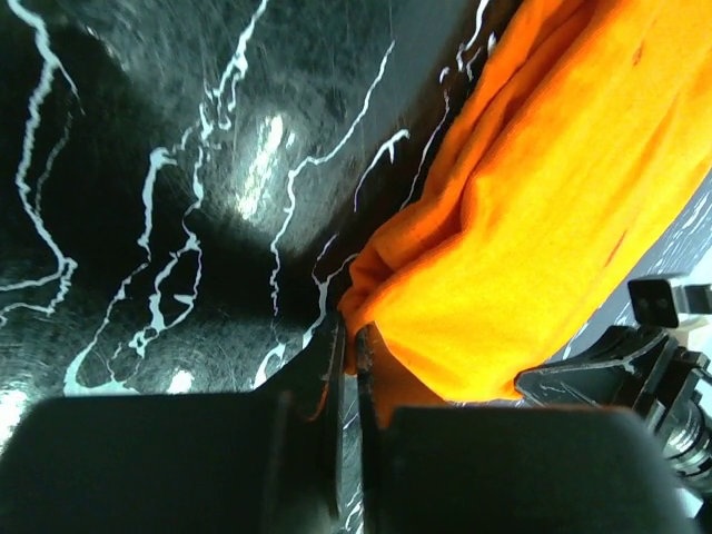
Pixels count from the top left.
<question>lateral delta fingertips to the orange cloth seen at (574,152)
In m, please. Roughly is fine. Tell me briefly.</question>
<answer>That's 0.08 meters to the right.</answer>
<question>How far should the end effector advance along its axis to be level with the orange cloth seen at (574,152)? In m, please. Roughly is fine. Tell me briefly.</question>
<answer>About 0.05 meters, forward only.</answer>
